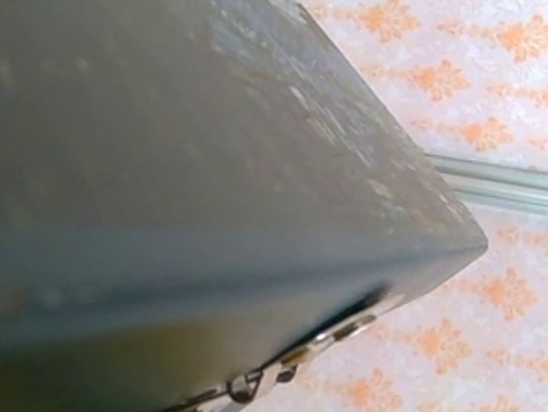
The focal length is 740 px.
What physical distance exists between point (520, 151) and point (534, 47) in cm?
15.9

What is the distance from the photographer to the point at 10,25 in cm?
6.0

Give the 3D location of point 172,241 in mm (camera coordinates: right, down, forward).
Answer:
(-9, 3, 62)

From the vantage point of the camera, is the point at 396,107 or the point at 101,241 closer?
the point at 101,241

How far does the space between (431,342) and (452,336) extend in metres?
0.023

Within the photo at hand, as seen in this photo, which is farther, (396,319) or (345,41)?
(396,319)

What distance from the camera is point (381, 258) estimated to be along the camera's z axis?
0.326 feet

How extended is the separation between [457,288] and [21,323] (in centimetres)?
80.1

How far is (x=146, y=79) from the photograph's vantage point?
7.5 centimetres

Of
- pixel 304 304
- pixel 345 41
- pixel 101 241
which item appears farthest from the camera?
pixel 345 41

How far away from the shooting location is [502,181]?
0.851 metres

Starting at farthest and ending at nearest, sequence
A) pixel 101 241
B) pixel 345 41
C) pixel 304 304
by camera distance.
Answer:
pixel 345 41 → pixel 304 304 → pixel 101 241

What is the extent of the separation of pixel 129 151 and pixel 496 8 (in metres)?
0.661

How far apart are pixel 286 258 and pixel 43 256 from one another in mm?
32

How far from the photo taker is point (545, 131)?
2.613 ft

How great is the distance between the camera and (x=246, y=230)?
0.241 ft

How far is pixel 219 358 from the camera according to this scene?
0.077m

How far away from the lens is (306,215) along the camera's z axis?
0.086 metres

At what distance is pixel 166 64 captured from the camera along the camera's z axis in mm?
81

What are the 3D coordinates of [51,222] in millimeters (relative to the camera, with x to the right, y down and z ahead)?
(-16, 1, 52)

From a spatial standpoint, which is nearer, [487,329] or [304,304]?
[304,304]

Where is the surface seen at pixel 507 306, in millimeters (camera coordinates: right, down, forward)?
(245, 107, 805)
